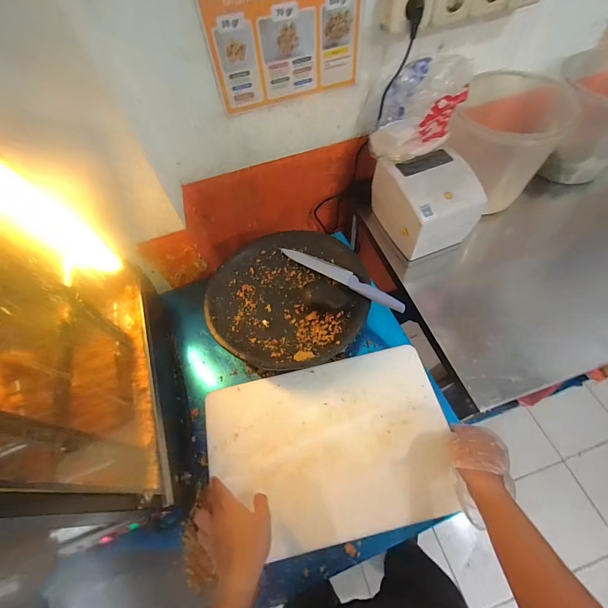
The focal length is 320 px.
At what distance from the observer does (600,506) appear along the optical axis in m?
1.246

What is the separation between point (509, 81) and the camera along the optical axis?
0.805 meters

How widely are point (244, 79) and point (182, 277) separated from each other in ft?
1.505

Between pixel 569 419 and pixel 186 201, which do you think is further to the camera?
pixel 569 419

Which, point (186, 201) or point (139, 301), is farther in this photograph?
point (186, 201)

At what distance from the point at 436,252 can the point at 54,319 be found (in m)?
0.779

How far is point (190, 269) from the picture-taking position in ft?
2.628

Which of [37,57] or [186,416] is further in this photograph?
[186,416]

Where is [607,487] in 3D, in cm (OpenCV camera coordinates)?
(120.1, 72.5, 126.8)

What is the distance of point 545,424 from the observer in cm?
137.5

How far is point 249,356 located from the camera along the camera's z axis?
64.0 centimetres

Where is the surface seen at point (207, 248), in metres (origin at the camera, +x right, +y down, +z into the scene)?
(-0.277, -0.160, 0.924)

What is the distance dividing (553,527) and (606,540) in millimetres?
161

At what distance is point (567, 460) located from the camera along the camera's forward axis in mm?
1331

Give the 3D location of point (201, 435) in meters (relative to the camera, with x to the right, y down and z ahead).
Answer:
(-0.203, 0.261, 0.638)

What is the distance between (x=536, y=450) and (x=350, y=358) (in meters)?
1.234

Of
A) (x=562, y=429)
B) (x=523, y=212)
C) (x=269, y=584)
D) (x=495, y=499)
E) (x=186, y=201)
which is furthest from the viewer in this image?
(x=562, y=429)

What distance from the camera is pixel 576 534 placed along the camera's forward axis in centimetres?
123.2

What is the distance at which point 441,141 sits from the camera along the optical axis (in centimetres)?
73.4

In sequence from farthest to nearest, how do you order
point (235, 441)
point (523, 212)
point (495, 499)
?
point (523, 212) > point (235, 441) > point (495, 499)

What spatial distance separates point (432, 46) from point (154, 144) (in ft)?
2.091

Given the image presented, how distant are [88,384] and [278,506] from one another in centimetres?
39.5

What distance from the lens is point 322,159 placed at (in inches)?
33.61
